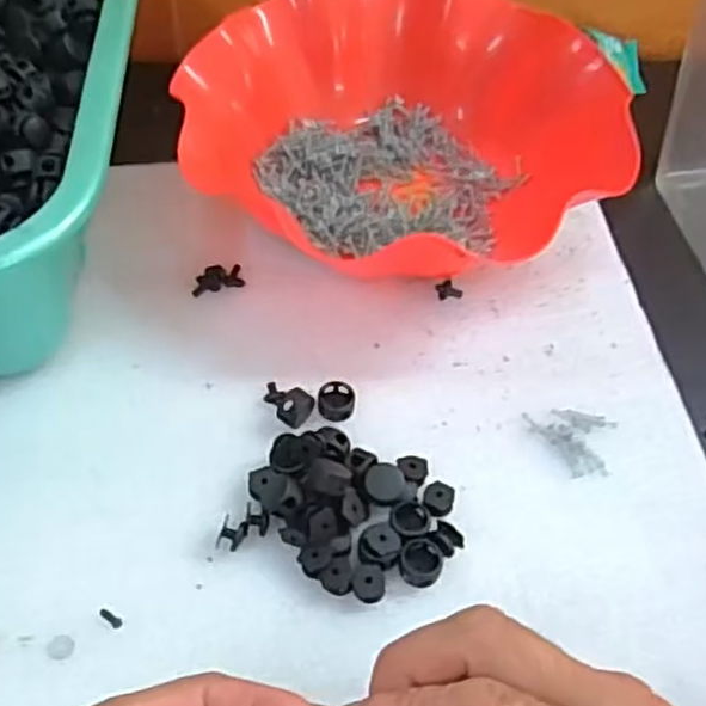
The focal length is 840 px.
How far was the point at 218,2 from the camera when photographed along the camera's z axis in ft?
1.824

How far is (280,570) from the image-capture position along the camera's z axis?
33.3 centimetres

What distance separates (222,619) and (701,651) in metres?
0.184

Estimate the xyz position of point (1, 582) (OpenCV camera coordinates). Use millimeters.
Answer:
(-141, 92, 325)

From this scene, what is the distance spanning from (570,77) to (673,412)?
20.0 centimetres

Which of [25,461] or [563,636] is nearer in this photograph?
[563,636]

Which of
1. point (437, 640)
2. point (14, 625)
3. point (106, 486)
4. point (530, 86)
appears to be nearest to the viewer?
point (437, 640)

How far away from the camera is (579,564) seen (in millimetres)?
345

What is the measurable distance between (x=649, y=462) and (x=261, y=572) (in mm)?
177

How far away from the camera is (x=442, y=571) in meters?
0.337

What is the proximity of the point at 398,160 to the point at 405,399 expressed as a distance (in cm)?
16.7

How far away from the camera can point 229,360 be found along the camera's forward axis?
401mm

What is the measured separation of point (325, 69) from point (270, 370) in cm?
21.4

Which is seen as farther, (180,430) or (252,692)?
(180,430)

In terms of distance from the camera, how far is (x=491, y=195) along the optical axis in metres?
0.477

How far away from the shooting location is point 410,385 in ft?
1.301

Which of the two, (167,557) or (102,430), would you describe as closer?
(167,557)

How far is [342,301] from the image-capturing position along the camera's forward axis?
0.426m

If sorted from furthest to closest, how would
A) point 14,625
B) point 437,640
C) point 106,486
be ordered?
point 106,486 > point 14,625 > point 437,640

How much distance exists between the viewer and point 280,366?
1.307ft

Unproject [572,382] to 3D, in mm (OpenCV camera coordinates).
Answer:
(104, 14, 403)

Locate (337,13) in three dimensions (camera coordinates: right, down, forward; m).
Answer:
(-0.010, -0.201, 0.504)

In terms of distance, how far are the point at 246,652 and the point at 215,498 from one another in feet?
0.224
